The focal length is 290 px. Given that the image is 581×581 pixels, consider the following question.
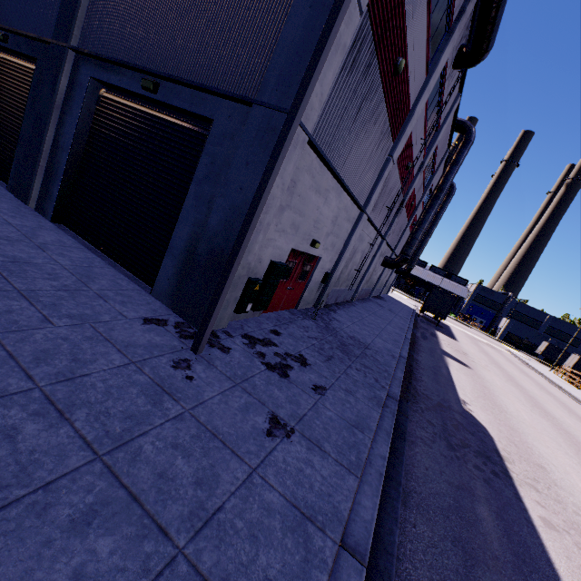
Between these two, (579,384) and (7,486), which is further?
(579,384)

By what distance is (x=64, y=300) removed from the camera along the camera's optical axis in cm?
538

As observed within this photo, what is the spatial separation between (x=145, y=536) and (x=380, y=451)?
4.04 meters

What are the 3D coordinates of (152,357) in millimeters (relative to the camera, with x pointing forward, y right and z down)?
(4957, -2347, 1139)

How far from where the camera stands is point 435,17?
33.0 ft

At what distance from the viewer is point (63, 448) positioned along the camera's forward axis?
9.68 ft

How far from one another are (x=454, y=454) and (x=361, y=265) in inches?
517

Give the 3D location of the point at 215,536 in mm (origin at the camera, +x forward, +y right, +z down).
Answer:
(2803, -723, 2378)

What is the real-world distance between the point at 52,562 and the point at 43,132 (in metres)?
11.4

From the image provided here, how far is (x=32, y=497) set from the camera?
2471 millimetres

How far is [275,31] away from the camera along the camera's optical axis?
595cm

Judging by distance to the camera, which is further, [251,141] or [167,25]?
[167,25]

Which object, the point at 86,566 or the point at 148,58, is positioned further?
the point at 148,58

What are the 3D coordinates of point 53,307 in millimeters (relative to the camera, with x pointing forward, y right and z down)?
(5035, -4115, 291)

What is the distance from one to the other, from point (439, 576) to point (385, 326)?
14.4 m

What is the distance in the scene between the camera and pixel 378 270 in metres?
25.7

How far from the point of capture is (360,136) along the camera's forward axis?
364 inches

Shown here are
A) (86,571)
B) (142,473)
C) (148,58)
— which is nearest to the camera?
(86,571)

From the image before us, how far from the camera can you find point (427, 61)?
11047 mm

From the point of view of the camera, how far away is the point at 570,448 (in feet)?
38.3

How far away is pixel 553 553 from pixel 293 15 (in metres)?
11.0

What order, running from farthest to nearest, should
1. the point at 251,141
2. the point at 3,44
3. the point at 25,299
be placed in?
the point at 3,44 > the point at 251,141 > the point at 25,299

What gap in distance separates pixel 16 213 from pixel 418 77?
47.2ft
